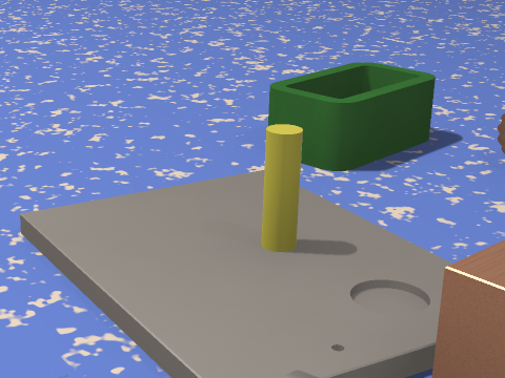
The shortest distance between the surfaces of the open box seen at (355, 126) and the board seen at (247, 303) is 4 centimeters.
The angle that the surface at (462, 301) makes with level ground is 90°.
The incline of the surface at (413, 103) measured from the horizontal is 90°.
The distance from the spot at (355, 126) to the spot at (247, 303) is 19 centimeters.
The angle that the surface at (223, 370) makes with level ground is 0°.
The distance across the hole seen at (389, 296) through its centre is 3 centimeters.
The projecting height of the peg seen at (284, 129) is 5 centimeters.
